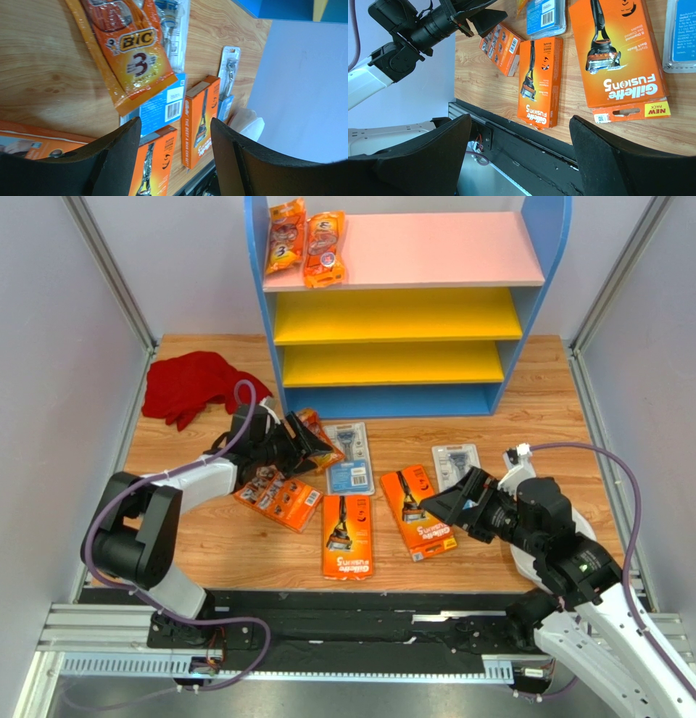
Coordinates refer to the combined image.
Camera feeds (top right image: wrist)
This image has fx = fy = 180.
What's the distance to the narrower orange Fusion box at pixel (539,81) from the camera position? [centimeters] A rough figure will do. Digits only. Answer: 35
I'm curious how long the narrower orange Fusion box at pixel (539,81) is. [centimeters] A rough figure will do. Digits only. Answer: 19
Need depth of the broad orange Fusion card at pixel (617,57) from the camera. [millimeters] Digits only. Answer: 242
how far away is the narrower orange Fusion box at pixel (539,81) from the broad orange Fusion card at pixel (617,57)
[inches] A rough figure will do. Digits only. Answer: 6
